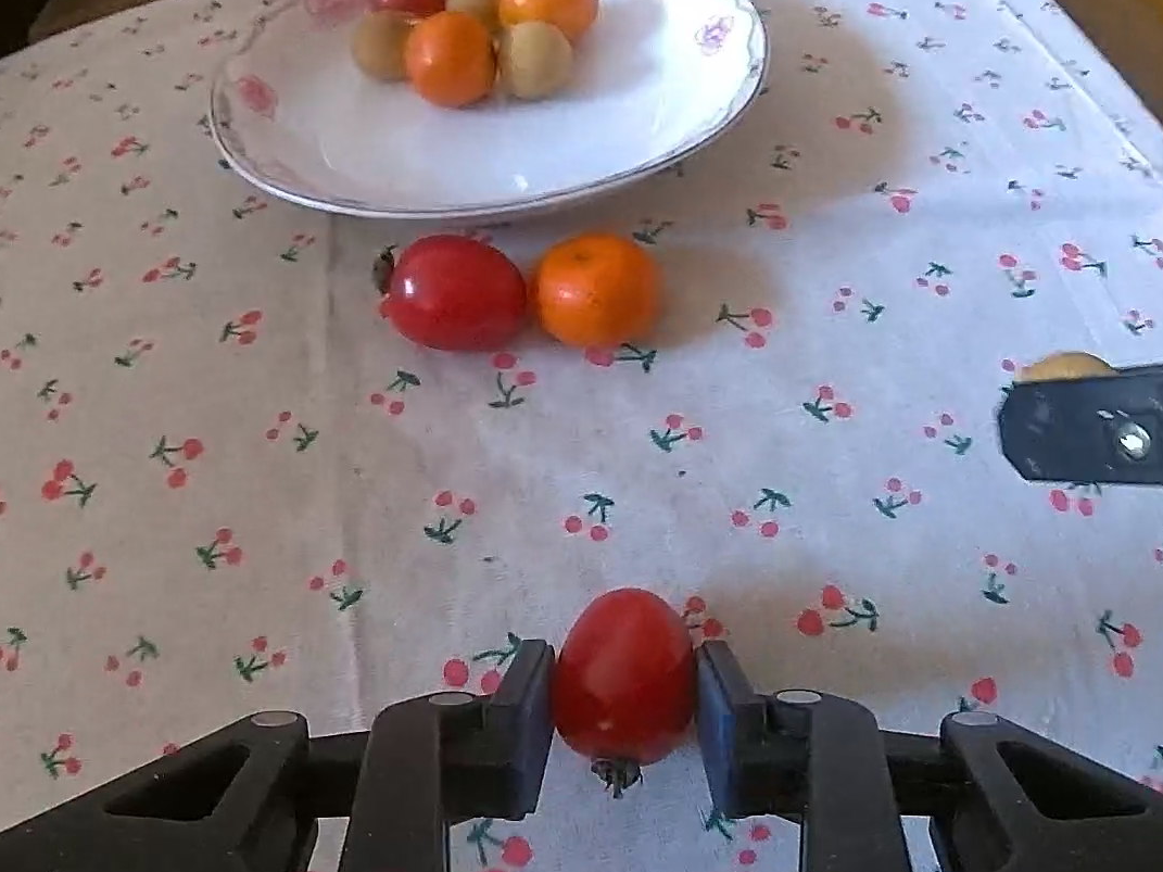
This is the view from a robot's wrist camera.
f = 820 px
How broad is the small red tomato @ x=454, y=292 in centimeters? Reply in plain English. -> I'd say 3.8 centimetres.
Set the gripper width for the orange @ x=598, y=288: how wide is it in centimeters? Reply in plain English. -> The orange @ x=598, y=288: about 3.3 centimetres.
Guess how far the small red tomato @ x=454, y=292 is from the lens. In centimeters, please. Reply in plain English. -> Looks like 19.9 centimetres.
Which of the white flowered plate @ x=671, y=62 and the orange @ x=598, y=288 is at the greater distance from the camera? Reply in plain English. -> Looks like the white flowered plate.
